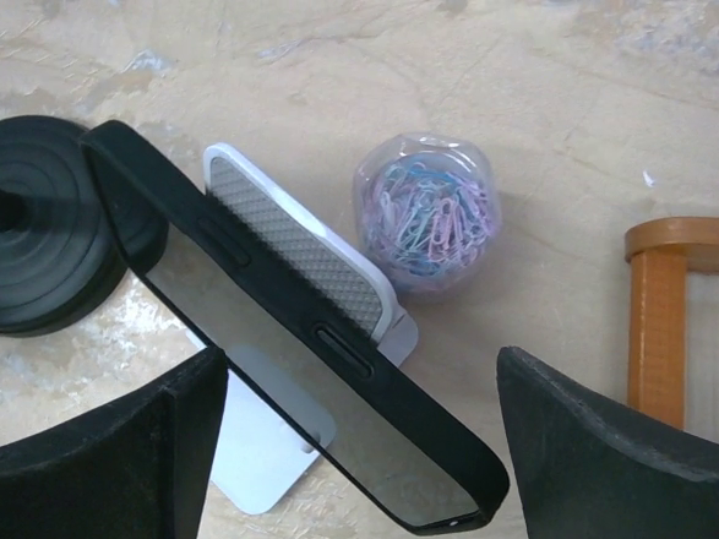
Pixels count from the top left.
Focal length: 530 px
the phone at (304, 355) sideways distance from gripper: left by 1.4 cm
